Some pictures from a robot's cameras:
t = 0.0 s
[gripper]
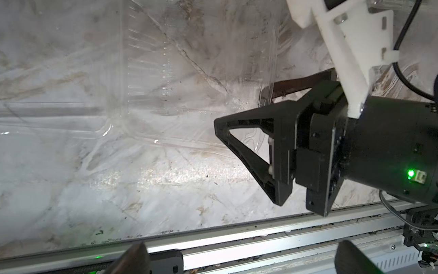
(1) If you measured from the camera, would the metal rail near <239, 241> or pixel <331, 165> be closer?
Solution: pixel <331, 165>
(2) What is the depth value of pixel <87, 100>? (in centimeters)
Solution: approximately 24.6 cm
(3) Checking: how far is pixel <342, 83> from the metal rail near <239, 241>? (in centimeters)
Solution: approximately 26.3 cm
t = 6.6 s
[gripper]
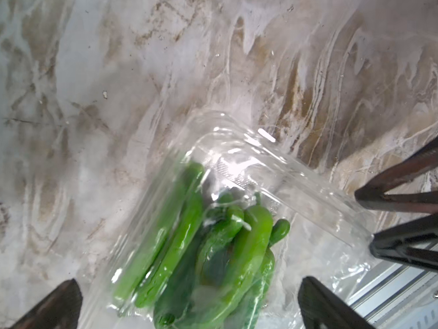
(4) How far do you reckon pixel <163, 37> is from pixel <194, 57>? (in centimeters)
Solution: approximately 2.2 cm
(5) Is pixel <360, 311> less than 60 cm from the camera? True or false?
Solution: true
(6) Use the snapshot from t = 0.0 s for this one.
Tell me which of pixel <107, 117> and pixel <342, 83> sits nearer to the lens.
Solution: pixel <342, 83>
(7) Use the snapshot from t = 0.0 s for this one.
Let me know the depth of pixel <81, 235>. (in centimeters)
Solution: approximately 27.6 cm
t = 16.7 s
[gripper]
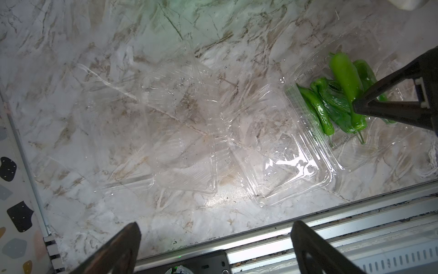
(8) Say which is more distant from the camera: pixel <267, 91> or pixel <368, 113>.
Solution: pixel <267, 91>
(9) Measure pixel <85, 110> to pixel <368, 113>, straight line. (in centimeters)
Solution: approximately 44.5 cm
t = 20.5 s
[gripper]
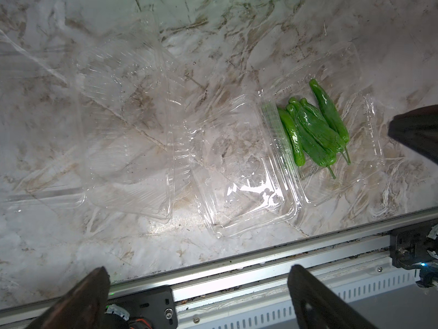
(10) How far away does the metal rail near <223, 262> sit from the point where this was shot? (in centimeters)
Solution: approximately 30.3 cm
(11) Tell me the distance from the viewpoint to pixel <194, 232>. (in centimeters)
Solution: approximately 28.6 cm
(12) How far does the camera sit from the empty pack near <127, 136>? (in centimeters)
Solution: approximately 24.9 cm
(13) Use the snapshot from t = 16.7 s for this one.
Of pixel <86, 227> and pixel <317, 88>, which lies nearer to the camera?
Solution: pixel <317, 88>
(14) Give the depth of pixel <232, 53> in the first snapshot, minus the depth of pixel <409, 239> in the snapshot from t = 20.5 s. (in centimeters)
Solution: -11.0 cm
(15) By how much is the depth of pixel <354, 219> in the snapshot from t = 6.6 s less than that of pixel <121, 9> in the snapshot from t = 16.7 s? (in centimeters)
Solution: 4.4 cm
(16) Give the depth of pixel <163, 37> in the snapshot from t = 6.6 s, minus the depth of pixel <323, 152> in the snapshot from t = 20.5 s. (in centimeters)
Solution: -15.9 cm
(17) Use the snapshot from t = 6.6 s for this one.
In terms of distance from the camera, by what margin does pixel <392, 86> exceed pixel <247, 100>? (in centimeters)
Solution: approximately 4.1 cm
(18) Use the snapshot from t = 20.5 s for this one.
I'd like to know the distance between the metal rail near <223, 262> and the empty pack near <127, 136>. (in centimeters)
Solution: approximately 23.8 cm
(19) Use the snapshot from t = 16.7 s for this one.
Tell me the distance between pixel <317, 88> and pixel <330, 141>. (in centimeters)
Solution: approximately 9.3 cm
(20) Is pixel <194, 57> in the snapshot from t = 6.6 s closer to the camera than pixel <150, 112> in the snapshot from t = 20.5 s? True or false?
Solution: true
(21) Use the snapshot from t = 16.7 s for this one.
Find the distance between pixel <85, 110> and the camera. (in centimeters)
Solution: approximately 28.5 cm
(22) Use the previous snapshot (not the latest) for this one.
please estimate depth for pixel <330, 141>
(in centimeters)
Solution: approximately 27.7 cm
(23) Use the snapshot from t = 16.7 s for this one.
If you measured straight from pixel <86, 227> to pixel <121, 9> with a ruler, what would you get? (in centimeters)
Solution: approximately 38.6 cm
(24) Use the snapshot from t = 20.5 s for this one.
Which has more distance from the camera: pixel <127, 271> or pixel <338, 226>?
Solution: pixel <338, 226>
